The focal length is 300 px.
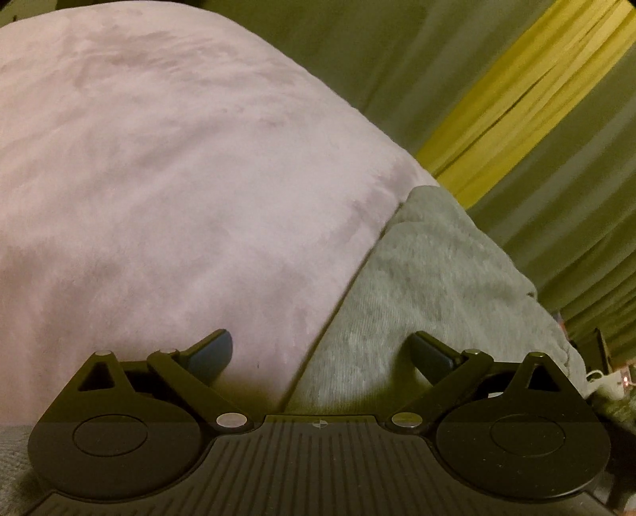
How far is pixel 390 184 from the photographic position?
11.94 inches

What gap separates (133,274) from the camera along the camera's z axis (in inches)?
5.02

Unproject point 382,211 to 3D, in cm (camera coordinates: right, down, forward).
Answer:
(5.8, -4.5, 26.8)

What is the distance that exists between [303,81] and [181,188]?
28.5cm

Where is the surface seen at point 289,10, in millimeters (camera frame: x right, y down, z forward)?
(-120, -975, 849)

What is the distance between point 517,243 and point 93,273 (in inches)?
50.52

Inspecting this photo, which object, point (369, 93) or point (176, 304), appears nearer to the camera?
point (176, 304)

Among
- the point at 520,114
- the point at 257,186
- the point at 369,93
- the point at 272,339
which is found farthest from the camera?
the point at 369,93

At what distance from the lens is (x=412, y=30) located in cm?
75.2

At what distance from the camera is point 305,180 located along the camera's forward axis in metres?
0.235

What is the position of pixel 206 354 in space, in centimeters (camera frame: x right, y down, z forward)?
(-4.5, 3.7, 10.8)

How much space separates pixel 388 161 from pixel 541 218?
97.5 centimetres

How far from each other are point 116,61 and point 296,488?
0.330 m

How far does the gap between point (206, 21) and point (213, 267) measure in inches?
17.60

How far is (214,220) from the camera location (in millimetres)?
171

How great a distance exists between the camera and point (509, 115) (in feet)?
2.539

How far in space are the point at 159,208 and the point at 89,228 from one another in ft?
0.145

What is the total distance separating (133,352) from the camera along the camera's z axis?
11.3 centimetres

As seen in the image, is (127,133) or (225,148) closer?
(127,133)

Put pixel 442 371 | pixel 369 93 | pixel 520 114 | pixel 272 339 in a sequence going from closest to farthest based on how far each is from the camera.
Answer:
pixel 442 371
pixel 272 339
pixel 520 114
pixel 369 93

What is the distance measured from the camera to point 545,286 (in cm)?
105.5

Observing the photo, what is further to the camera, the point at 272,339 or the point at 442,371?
the point at 272,339

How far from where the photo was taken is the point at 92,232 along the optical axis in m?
0.120
